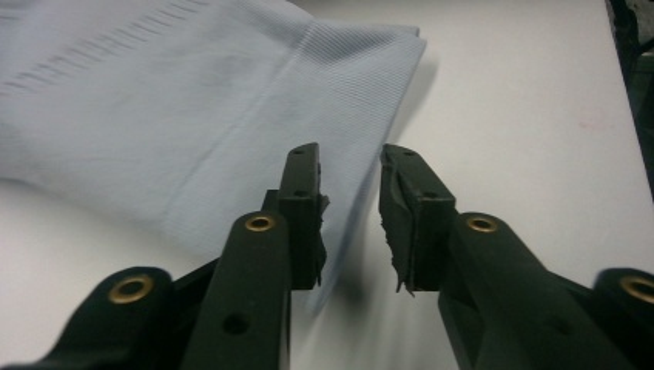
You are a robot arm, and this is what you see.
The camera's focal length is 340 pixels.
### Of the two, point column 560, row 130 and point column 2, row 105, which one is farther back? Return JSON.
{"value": "point column 2, row 105"}

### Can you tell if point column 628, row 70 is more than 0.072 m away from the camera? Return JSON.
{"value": true}

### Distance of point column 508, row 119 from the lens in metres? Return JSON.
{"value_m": 0.154}

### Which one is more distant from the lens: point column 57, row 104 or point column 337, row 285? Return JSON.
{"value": "point column 57, row 104"}

